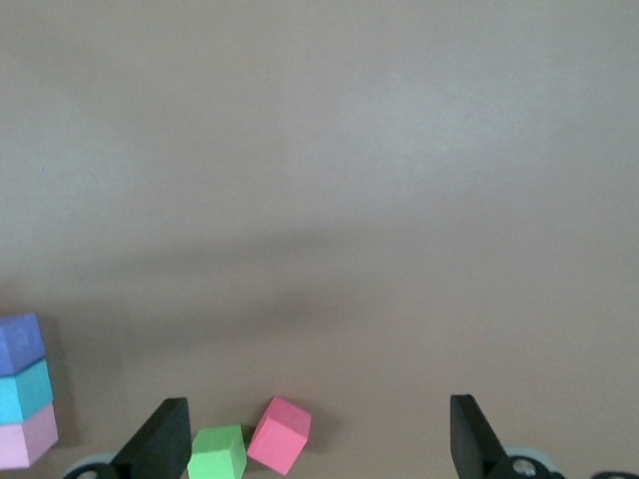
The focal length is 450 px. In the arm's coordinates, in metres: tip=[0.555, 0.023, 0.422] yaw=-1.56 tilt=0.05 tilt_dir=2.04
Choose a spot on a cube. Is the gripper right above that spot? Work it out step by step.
Cube: pixel (282, 430)
Where the gripper would land: (352, 241)
Gap right in the picture ≈ -0.090 m
Gap up in the picture ≈ -0.235 m
Picture right, in the arm's axes = (cos(yaw), sin(yaw)) = (cos(-1.56), sin(-1.56)) = (0.011, -1.000)
Picture up, in the arm's axes = (-sin(yaw), cos(yaw)) = (1.000, 0.011)
Move = gap right × picture right + gap up × picture up = -0.090 × (0.011, -1.000) + (-0.235) × (1.000, 0.011) = (-0.236, 0.087) m
New position = tip + move = (0.555, 0.023) + (-0.236, 0.087) = (0.319, 0.110) m
Length of the move = √((-0.236)² + 0.087²) = 0.252 m
Lined up (within 0.02 m)? 0.252 ≥ 0.02, so no
